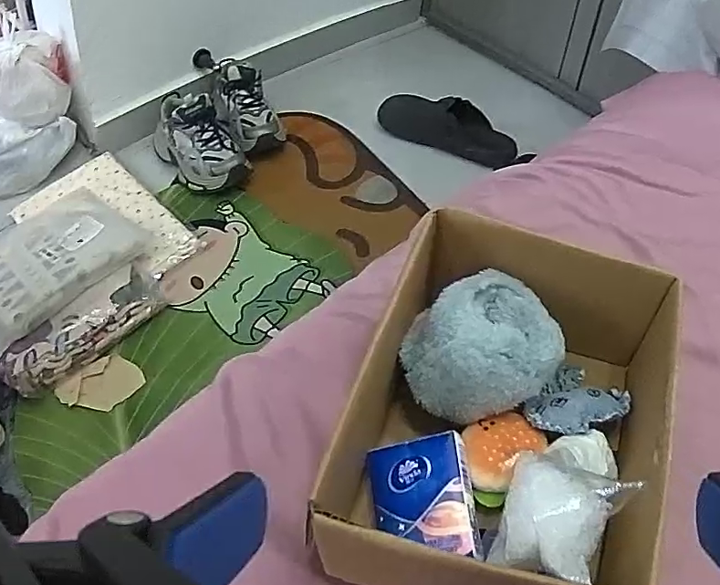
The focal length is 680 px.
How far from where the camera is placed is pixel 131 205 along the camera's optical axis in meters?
1.16

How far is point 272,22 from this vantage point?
4.636 ft

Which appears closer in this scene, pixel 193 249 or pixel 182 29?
pixel 193 249

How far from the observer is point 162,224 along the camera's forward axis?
1.14 metres

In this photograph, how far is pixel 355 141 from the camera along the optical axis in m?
1.32

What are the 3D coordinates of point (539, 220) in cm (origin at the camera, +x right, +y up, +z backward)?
(14.0, 5.7, -51.9)

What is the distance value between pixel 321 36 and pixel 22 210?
0.78 m

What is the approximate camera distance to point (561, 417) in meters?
0.37

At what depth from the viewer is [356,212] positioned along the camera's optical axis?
1.19m

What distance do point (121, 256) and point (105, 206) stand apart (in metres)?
0.15

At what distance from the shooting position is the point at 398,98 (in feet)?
4.50

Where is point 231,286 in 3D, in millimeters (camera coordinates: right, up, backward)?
(-206, 11, -1074)

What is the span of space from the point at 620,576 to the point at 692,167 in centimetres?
42.4

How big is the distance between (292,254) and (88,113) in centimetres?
53.5

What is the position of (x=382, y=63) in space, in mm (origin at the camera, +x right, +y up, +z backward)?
(41, 539, -1546)

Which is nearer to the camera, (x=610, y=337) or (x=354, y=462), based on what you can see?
(x=354, y=462)

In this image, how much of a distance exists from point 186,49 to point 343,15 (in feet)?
1.39

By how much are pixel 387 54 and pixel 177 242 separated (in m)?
0.76

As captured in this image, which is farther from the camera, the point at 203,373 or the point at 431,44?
the point at 431,44

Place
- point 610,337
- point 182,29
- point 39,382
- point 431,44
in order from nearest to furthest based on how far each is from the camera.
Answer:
point 610,337, point 39,382, point 182,29, point 431,44

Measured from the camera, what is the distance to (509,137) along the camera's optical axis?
130.4 cm

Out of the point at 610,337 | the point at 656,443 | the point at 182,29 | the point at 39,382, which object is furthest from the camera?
the point at 182,29

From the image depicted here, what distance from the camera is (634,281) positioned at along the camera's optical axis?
0.37 metres
